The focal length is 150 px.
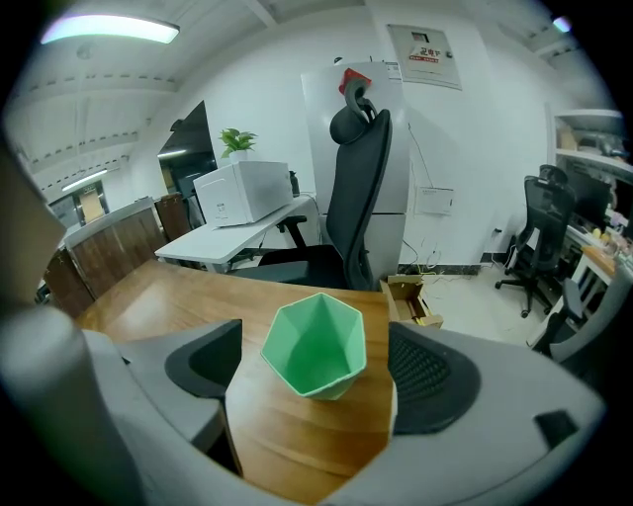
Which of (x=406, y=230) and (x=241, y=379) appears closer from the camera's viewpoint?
(x=241, y=379)

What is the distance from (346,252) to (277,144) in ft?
4.456

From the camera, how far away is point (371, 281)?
59.4cm

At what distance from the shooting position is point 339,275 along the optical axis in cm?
69.2

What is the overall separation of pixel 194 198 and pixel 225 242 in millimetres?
1627

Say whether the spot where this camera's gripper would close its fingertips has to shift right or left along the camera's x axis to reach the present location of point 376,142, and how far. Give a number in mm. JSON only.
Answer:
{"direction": "right", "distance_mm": 159}

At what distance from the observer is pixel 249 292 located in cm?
27.6

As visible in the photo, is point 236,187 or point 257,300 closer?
point 257,300

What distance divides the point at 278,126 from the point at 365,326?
163.6cm

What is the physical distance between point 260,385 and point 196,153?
158.6cm

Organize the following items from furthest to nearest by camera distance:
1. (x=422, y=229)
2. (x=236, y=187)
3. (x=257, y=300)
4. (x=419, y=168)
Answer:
(x=422, y=229) > (x=419, y=168) > (x=236, y=187) > (x=257, y=300)

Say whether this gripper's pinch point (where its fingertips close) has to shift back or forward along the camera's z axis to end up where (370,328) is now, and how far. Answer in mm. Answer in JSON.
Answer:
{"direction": "forward", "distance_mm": 74}

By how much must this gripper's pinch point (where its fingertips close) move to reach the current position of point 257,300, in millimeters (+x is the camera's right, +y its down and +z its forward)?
(-89, 38, 146)

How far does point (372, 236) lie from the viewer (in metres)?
0.858

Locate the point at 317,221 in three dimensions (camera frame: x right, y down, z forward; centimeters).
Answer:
(5.4, -22.5, 115.6)

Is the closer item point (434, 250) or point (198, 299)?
point (198, 299)

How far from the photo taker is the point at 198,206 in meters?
1.490

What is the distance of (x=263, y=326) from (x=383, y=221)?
0.816 m

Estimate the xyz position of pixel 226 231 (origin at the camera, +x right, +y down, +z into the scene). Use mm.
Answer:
(-358, -80, 584)

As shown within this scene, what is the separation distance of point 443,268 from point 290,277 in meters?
1.509

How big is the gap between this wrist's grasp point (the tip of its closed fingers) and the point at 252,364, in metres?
0.119

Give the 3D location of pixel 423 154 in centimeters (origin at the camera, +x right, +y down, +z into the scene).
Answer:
(79.4, -67.6, 79.4)

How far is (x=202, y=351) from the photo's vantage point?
1.88 inches

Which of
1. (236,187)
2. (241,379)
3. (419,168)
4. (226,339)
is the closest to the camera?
(226,339)

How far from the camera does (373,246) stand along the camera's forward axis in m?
0.886

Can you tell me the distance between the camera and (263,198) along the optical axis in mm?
625

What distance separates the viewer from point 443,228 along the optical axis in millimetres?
976
